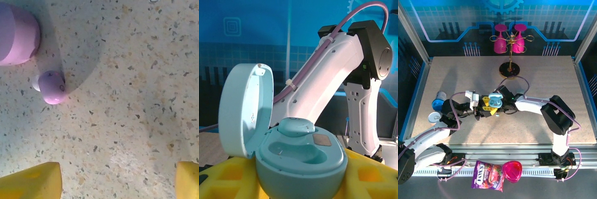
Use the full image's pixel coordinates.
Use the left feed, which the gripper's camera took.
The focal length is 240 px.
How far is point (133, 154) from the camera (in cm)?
13.3
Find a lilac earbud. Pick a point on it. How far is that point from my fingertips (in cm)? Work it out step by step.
Where the fingertips would meet: pixel (117, 174), depth: about 9.3 cm
Lilac earbud: pixel (52, 87), depth: about 14.5 cm
Forward = object depth - fingertip depth = 14.5 - 9.3 = 5.2 cm
Right of the fingertips: about -3.9 cm
Down from the fingertips: about -3.4 cm
Distance = sqrt(forward^2 + right^2 + down^2) = sqrt(5.2^2 + (-3.9)^2 + (-3.4)^2) = 7.3 cm
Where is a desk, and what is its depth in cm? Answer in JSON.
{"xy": [175, 89], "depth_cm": 12.0}
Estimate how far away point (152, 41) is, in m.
0.126
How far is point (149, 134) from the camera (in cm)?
12.8
